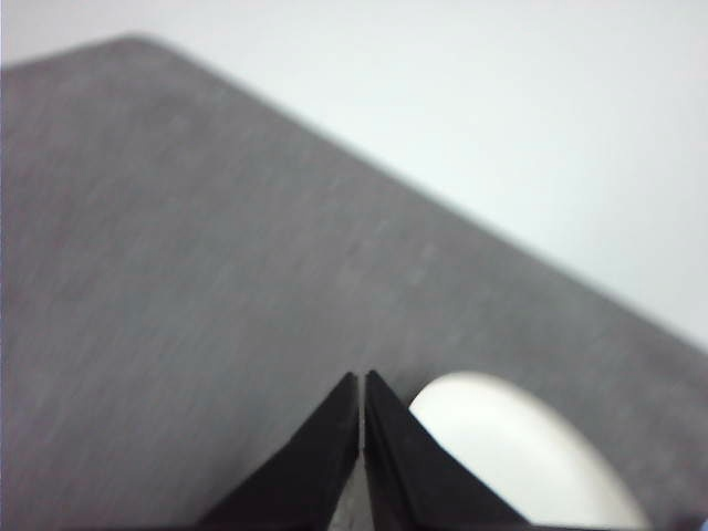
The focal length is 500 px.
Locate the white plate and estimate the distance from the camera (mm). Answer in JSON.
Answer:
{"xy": [520, 454], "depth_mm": 362}

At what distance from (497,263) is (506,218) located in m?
0.138

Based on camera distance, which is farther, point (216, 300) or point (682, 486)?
point (682, 486)

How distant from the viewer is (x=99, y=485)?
0.209m

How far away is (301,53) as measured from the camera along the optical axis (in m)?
0.650

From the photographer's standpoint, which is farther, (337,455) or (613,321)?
(613,321)

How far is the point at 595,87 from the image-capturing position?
653mm

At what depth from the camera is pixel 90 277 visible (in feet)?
0.946

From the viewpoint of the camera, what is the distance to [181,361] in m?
0.277

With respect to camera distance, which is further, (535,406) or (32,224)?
(535,406)

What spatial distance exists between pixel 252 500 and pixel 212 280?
28.2cm

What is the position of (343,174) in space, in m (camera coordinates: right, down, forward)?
(-0.023, -0.113, 0.615)

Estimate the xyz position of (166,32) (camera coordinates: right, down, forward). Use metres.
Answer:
(-0.249, -0.298, 0.643)

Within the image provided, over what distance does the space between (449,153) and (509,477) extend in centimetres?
48.1

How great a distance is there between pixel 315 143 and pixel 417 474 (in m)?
0.604

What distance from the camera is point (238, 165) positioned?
0.489 m

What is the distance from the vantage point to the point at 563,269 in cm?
76.5

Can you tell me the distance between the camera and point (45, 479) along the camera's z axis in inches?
7.87
